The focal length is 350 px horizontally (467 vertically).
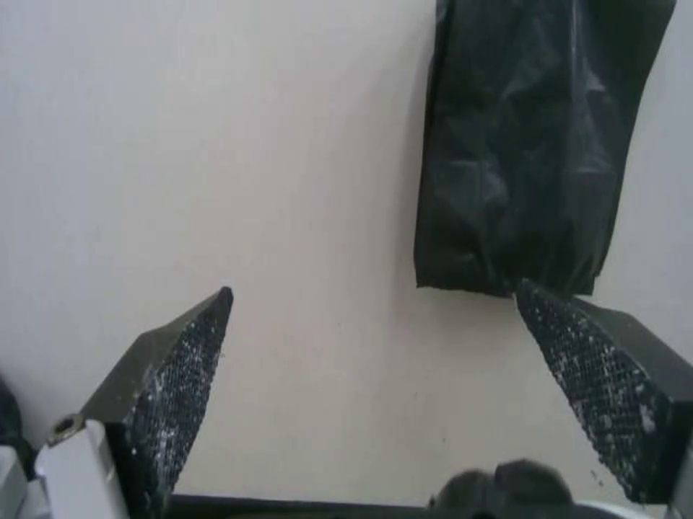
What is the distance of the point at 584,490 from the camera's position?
648mm
